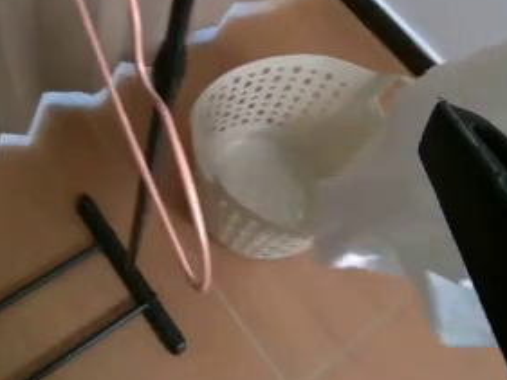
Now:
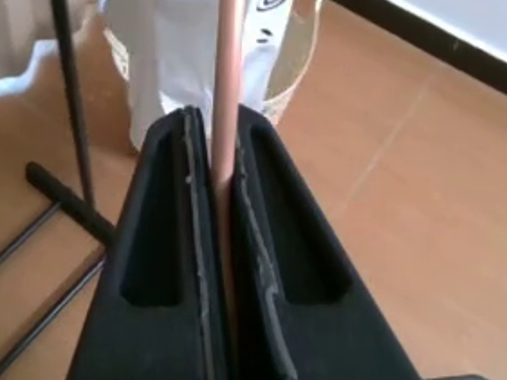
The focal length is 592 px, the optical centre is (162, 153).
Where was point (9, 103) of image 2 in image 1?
[78, 116]
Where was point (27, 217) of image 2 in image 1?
[70, 249]
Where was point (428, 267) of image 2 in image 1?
out of view
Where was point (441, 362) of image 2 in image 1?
out of view
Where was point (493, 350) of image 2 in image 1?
out of view
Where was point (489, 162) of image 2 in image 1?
out of view
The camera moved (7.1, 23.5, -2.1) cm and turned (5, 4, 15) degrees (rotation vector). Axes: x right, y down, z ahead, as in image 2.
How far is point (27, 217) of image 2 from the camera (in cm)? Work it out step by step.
In image 1: (70, 249)
Lens distortion: small
With the camera's turn undone = (70, 249) rotated by (-5, -4, -15) degrees = (61, 331)
Disparity in y = 331 - 217 = 114 px
Pixels from centre = 331 - 153 = 178 px
Depth = (focal length * move down - pixels from centre * move ahead) / disparity = (592 * 23.5 - 178 * (-2.1)) / 114 = (13912 - (-373.8)) / 114 = 14285.8 / 114 = 125.3 cm
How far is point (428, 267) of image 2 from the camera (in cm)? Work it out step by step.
In image 1: out of view, so can't triangulate
Depth: about 122.3 cm
